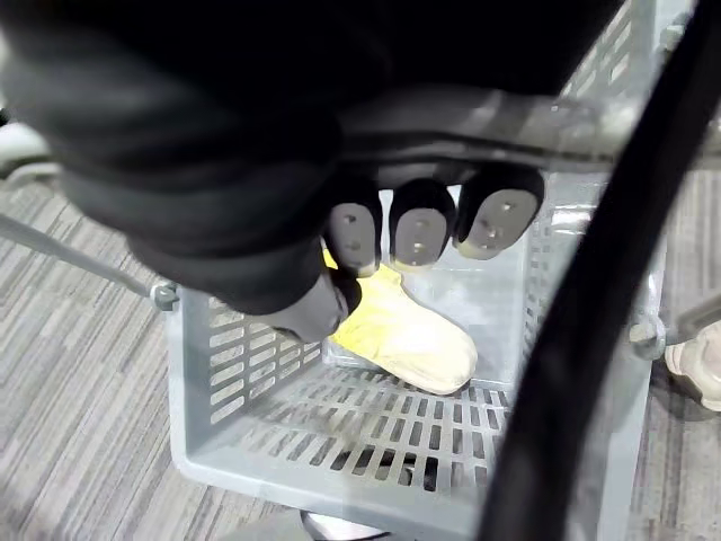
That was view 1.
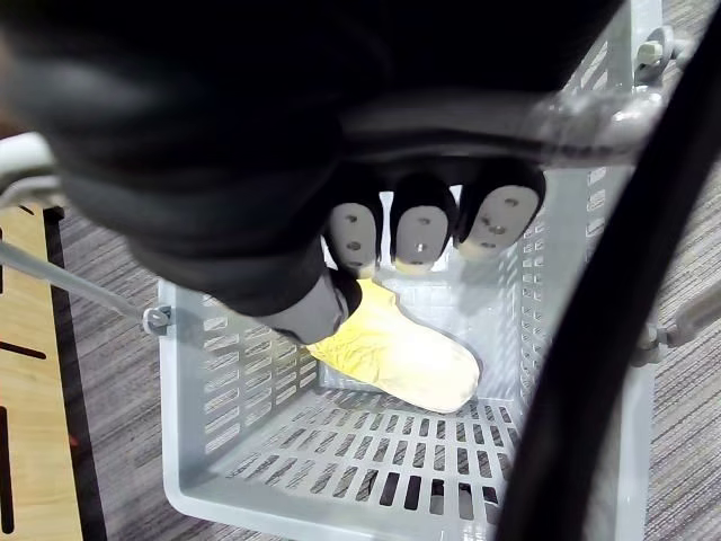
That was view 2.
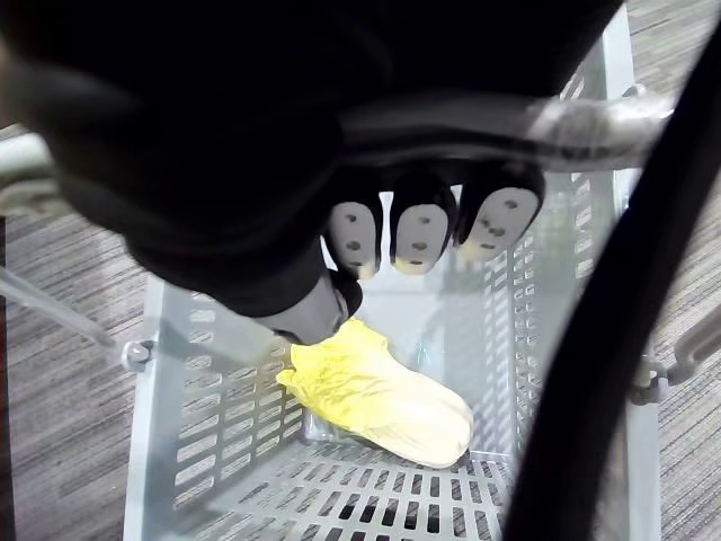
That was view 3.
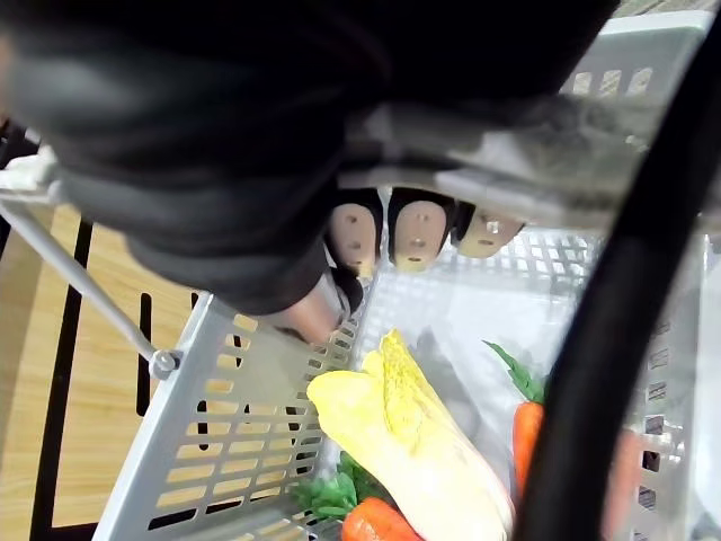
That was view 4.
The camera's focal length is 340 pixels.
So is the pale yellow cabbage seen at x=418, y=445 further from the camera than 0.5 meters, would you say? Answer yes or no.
no
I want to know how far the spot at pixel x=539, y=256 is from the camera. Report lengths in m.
0.290
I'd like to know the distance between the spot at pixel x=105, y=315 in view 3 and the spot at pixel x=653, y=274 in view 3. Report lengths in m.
0.737
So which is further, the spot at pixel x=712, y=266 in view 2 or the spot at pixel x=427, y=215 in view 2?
spot at pixel x=712, y=266 in view 2
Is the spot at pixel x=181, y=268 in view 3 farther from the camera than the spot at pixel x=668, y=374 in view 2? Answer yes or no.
no
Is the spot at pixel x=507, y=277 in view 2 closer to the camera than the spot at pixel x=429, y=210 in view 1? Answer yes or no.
no
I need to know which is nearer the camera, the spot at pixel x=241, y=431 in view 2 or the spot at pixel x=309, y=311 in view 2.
spot at pixel x=309, y=311 in view 2
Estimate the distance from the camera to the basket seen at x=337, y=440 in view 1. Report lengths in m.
0.254
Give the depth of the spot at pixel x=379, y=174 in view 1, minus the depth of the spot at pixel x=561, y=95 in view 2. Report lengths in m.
0.022
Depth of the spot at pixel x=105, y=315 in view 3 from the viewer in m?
0.606
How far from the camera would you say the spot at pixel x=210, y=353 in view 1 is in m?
0.244
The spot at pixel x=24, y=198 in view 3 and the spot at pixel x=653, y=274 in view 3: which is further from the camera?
spot at pixel x=24, y=198 in view 3
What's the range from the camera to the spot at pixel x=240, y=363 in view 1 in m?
0.281
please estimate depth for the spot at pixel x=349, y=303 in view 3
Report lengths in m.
0.123
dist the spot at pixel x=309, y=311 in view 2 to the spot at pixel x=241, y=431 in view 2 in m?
0.226
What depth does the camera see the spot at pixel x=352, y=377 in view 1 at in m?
0.353
